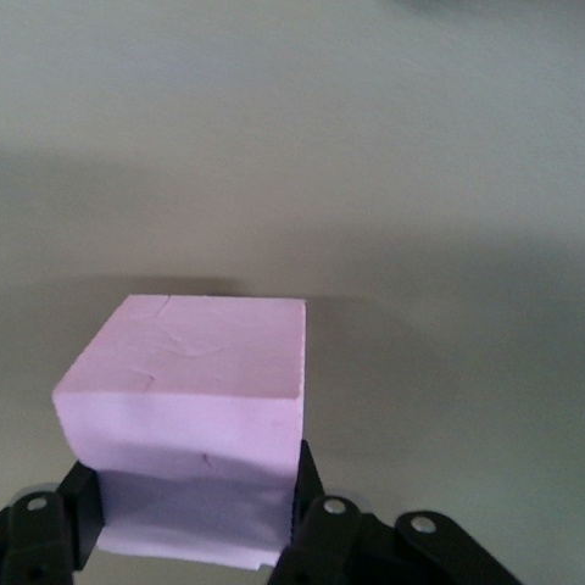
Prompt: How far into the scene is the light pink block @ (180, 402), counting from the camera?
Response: 113 mm.

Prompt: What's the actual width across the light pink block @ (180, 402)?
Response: 60 mm.

